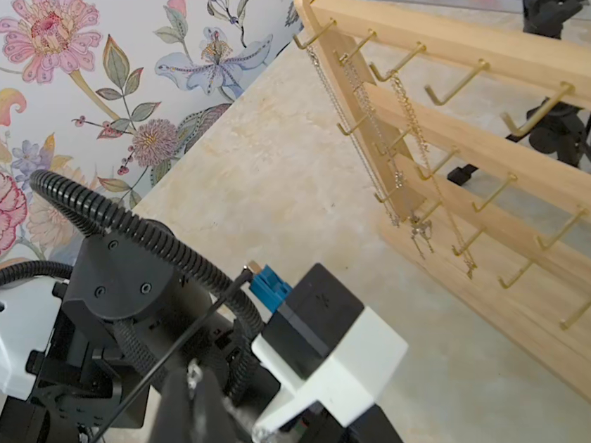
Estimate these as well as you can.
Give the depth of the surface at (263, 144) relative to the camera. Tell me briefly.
About 72.7 cm from the camera.
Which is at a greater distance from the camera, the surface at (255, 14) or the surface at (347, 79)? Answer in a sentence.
The farther one is the surface at (255, 14).
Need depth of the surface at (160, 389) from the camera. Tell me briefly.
23.5 cm or so.
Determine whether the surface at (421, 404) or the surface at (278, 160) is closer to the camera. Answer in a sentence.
The surface at (421, 404) is nearer the lens.
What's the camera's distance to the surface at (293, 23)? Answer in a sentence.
The surface at (293, 23) sits about 89.4 cm away.
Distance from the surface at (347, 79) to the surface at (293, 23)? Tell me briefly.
Approximately 55.5 cm.
